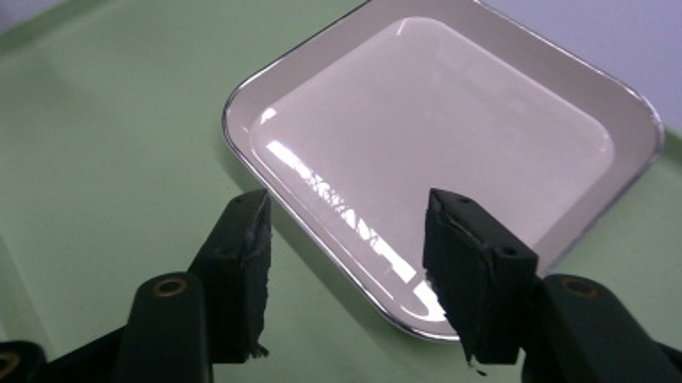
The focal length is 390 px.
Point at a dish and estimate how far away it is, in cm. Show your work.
Position in the image: (436, 164)
Endpoints: (337, 22), (561, 256)
Span in the image = √((561 - 337)² + (256 - 22)²) = 324 px
Physical span ≈ 16.1 cm
Distance = focal length × physical span / span in the image = 390 × 16.1 / 324 = 19.4 cm
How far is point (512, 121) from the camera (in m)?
0.185
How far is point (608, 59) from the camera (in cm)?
20.3
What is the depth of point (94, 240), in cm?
17.6
